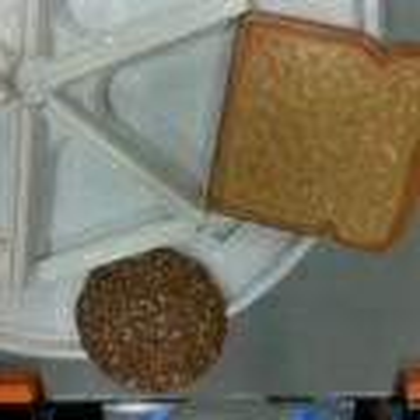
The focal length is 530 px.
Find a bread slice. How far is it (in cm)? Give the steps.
Pixel: (316, 131)
Edges: (303, 232), (343, 30)
Span in the image = √((343 − 303)² + (232 − 30)²) = 206 px
Physical span ≈ 7.9 cm
Distance = focal length × physical span ÷ span in the image = 530 × 7.9 ÷ 206 = 20.3 cm
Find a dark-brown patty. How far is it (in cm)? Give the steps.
Pixel: (152, 316)
Edges: (78, 320), (225, 320)
Span in the image = 225 − 78 = 147 px
Physical span ≈ 7.1 cm
Distance = focal length × physical span ÷ span in the image = 530 × 7.1 ÷ 147 = 25.6 cm
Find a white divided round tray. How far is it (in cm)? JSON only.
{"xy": [131, 96], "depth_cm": 22.2}
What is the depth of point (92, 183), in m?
0.238
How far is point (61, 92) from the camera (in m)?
0.211
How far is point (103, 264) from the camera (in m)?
0.250
